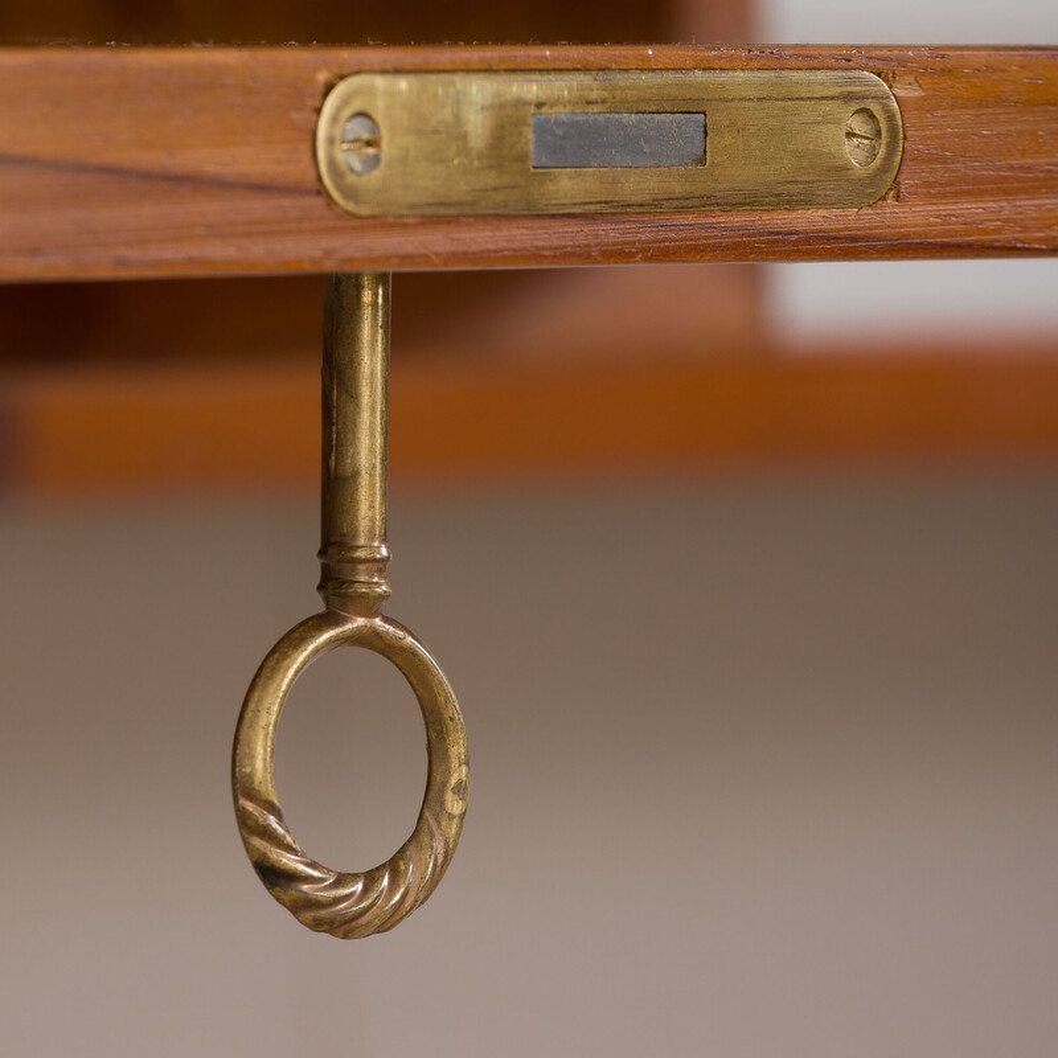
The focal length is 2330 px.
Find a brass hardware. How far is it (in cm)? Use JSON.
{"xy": [364, 630], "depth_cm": 24.5}
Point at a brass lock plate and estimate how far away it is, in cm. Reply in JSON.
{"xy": [606, 142], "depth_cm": 21.2}
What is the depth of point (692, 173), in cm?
21.3
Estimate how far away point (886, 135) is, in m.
0.218
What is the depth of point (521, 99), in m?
0.210
